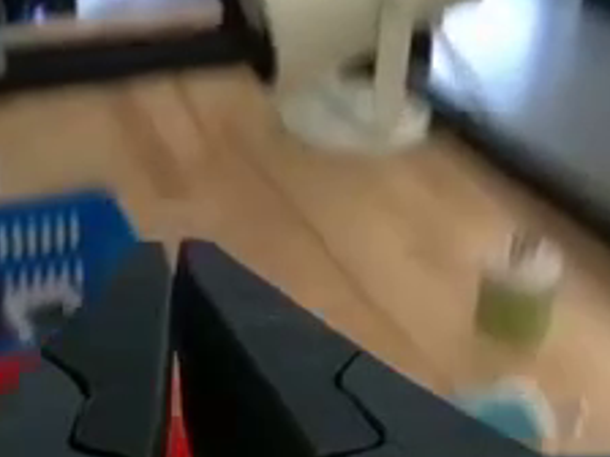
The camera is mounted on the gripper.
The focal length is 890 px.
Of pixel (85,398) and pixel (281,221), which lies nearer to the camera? pixel (85,398)
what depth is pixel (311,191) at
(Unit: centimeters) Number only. 55.3
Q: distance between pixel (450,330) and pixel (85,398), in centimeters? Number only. 39.0
